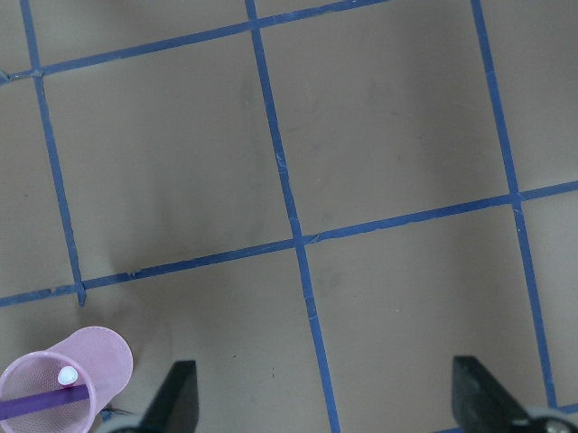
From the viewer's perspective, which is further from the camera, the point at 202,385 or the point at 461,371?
the point at 202,385

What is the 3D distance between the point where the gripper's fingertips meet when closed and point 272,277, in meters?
0.302

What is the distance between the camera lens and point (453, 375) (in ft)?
0.472

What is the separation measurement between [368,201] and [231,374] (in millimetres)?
242

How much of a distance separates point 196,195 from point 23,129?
0.670ft

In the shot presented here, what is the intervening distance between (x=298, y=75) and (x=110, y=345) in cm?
34.7

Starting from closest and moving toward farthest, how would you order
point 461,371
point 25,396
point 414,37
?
1. point 461,371
2. point 25,396
3. point 414,37

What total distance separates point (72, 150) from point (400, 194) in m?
0.362

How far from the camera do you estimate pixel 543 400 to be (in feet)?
1.501

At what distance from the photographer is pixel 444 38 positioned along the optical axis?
0.451 metres

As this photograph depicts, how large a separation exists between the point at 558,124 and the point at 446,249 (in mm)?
180

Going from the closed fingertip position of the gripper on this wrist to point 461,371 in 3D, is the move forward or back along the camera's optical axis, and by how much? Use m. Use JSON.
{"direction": "back", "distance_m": 0.023}

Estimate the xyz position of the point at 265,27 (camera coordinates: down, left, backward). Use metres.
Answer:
(-0.205, 0.028, -0.454)

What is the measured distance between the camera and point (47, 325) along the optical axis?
466 mm

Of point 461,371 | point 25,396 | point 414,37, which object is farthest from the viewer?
point 414,37

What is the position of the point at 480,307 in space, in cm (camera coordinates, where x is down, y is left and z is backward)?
(9.9, -20.6, -45.7)

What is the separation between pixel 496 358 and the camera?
1.502ft

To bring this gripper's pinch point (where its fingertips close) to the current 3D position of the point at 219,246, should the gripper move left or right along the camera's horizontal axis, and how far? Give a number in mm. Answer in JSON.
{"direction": "left", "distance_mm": 90}

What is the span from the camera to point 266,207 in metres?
0.459

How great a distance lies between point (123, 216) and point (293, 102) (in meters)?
0.224

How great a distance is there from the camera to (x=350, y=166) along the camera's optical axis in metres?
0.456

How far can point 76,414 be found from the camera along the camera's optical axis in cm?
41.9

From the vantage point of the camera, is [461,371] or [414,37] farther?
[414,37]

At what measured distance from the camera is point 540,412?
0.458 metres

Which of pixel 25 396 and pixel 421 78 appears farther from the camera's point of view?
pixel 421 78

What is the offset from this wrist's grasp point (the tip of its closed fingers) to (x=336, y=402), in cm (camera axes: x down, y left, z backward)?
(14.8, -3.8, -30.2)

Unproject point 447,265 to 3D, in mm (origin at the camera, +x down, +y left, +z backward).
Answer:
(53, -170, -456)
